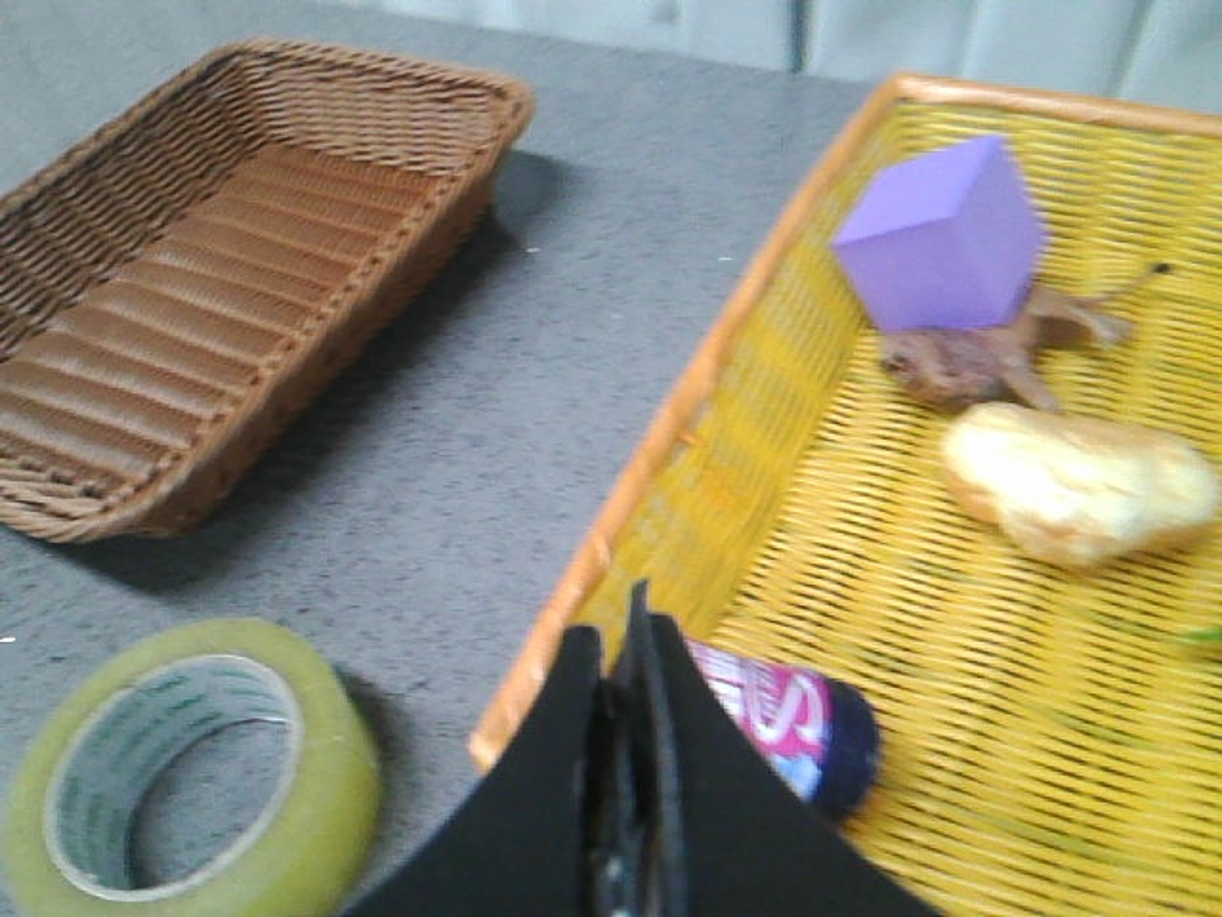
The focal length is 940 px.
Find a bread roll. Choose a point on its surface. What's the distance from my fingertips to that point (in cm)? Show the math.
Where the fingertips would meet: at (629, 694), depth ≈ 11.7 cm
Bread roll: at (1083, 491), depth ≈ 33.2 cm
Forward = object depth - fingertip depth = 33.2 - 11.7 = 21.5 cm
Right of the fingertips ≈ 16.5 cm
Down from the fingertips ≈ -1.3 cm
Distance = sqrt(forward^2 + right^2 + down^2) = sqrt(21.5^2 + 16.5^2 + (-1.3)^2) = 27.1 cm
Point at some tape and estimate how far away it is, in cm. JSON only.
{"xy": [197, 679], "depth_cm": 34.0}
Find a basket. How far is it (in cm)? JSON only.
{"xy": [1045, 698], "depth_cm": 33.4}
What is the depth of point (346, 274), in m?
0.525
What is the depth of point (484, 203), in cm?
53.8
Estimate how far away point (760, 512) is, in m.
0.391
